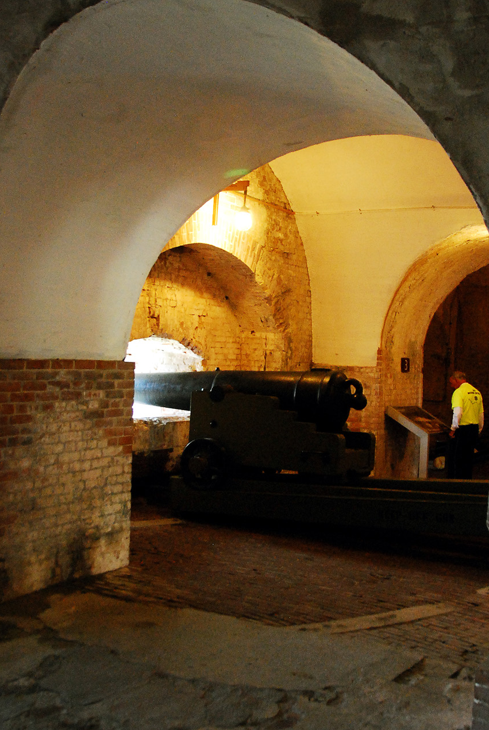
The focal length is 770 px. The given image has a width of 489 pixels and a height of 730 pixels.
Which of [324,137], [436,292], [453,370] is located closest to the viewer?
[324,137]

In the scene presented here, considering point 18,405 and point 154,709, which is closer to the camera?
point 154,709

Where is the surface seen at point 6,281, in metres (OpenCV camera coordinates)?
(-1.53, -0.54, 5.01)

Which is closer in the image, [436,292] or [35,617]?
[35,617]

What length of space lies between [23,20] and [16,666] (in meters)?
3.36

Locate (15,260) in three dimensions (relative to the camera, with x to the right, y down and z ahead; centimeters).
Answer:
(-147, -68, 500)

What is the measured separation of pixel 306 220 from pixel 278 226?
0.50 m

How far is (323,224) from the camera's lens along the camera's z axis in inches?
415

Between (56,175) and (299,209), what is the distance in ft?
20.0

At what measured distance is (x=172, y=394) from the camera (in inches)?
351

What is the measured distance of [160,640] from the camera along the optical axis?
4.42 m

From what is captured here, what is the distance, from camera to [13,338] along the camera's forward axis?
5182 mm

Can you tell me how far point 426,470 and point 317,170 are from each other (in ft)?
15.4

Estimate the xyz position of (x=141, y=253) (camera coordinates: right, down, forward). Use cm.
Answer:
(-77, -84, 582)

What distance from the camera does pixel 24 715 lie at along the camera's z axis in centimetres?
353

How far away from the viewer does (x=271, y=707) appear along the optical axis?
11.8ft

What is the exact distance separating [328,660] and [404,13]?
3206 millimetres

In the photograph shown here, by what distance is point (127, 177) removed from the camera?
5174 mm

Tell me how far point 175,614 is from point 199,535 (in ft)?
8.01

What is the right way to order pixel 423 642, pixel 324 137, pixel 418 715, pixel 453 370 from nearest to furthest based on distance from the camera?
pixel 418 715 < pixel 423 642 < pixel 324 137 < pixel 453 370

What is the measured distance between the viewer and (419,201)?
384 inches

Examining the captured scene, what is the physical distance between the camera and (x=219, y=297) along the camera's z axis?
1053 cm

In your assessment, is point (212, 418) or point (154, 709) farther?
point (212, 418)
